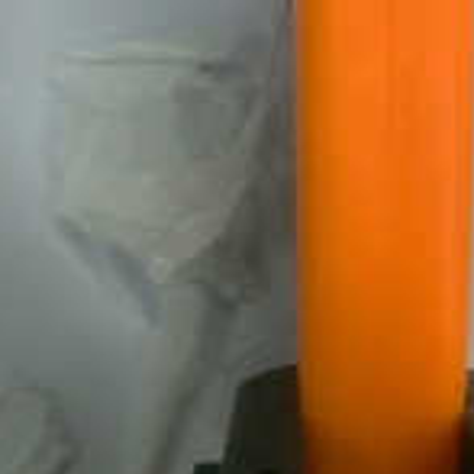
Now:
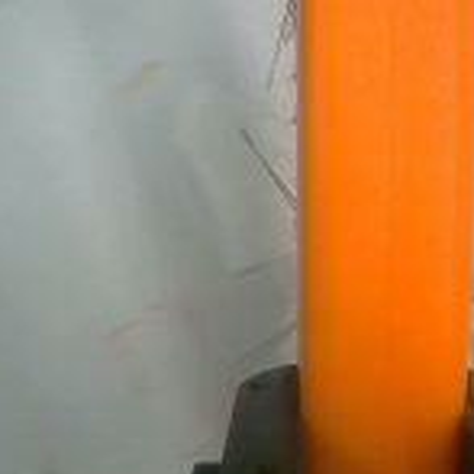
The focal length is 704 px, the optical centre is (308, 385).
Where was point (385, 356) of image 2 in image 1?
moved
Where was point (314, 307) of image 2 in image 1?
moved
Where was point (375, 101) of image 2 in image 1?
moved
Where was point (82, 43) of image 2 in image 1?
out of view
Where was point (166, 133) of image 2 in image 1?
out of view
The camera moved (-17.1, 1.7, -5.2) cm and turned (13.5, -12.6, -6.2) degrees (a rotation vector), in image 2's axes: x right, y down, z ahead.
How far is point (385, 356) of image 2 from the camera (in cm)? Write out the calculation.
Same point in image 1: it moved, so can't triangulate
Depth by eye ≈ 8.7 cm
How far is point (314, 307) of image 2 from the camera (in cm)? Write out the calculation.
Same point in image 1: it moved, so can't triangulate
Depth by eye ≈ 8.8 cm
